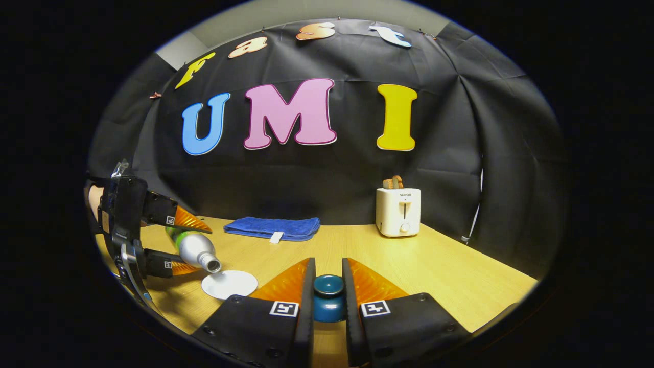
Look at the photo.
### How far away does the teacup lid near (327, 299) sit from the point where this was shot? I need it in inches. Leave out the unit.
3.3

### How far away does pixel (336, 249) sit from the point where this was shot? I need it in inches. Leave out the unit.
17.0

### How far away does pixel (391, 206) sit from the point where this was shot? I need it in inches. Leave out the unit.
18.8

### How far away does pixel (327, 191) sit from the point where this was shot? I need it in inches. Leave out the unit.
26.5

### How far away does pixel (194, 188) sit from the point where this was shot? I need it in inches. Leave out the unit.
26.6

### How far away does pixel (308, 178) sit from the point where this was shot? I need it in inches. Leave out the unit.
26.0

